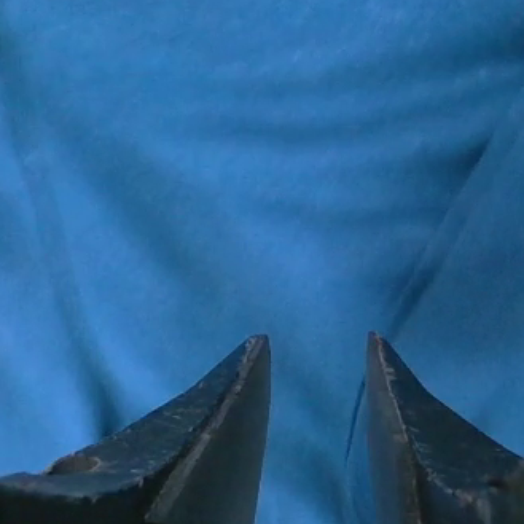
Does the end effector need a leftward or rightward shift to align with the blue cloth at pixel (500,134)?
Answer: right
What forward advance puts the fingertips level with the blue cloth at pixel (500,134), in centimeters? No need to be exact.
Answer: 4
